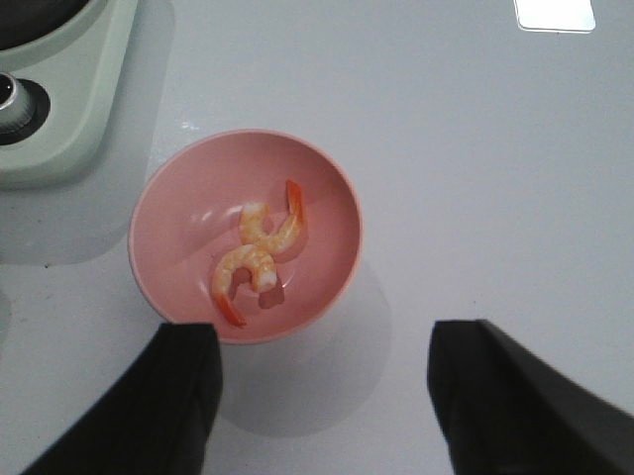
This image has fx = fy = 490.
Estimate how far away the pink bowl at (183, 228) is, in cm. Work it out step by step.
True span ~ 13.3 cm
Opposite edges: (142, 193), (352, 276)
Span in the image = sqrt((352 - 142)**2 + (276 - 193)**2) = 226 px
Depth = focal length * true span / span in the image = 490 * 13.3 / 226 = 28.8 cm
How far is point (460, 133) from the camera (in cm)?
38.2
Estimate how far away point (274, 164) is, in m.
0.327
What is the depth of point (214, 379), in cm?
11.4
